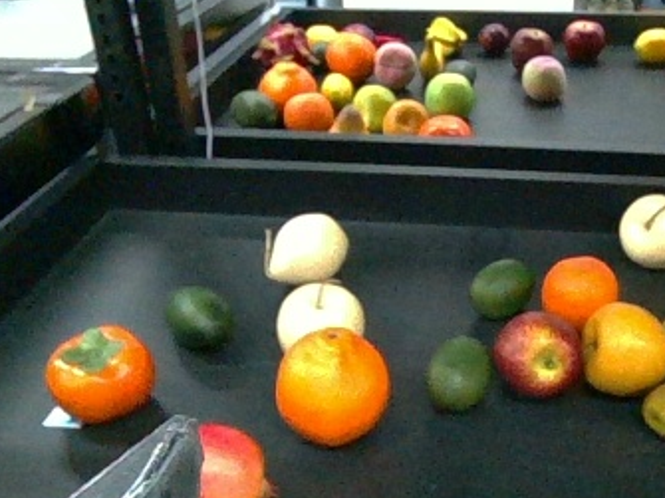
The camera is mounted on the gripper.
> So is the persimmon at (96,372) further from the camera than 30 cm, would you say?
yes
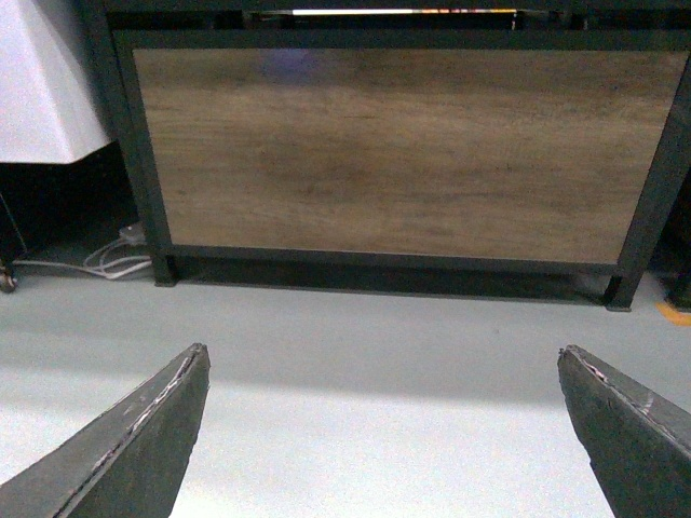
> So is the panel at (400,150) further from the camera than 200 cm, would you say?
no
